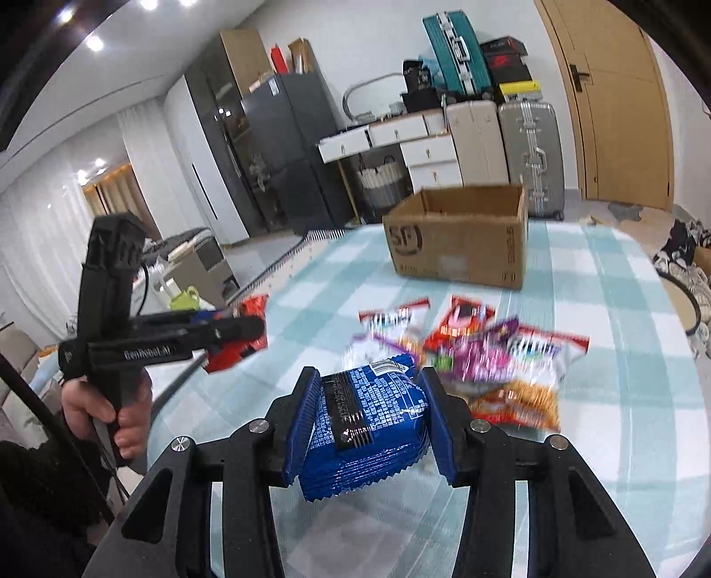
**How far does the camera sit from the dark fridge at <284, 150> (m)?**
2.14

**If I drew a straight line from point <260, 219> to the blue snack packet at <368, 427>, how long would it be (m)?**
3.40

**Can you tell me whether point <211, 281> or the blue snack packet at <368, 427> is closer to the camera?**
blue snack packet at <368, 427>

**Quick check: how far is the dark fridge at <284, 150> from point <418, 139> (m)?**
1.25

